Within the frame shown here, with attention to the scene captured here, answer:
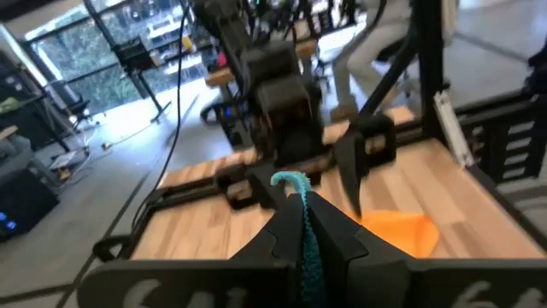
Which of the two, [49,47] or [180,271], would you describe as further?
[49,47]

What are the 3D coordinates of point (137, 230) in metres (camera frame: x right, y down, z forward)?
(-0.339, 0.179, 0.672)

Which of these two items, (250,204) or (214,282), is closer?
(214,282)

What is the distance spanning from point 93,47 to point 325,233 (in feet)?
18.870

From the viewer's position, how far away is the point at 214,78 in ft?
6.334

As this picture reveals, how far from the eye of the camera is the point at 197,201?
0.726 metres

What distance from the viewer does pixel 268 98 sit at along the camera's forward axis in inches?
10.34

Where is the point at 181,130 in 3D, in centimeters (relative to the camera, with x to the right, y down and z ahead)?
(-125.3, -35.4, 366.9)

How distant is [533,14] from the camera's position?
3.181 m

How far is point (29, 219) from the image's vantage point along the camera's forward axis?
9.461 feet

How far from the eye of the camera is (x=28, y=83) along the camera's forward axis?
147.61 inches

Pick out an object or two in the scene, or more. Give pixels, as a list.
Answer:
- small tuft (291, 180)

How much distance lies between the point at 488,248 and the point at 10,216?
3817 millimetres

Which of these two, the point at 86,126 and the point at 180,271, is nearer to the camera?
the point at 180,271

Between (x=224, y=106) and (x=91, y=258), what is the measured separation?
1623mm

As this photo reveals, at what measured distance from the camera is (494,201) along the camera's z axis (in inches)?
17.60

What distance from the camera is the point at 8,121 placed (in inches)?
133.85

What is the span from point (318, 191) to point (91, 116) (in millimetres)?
5682
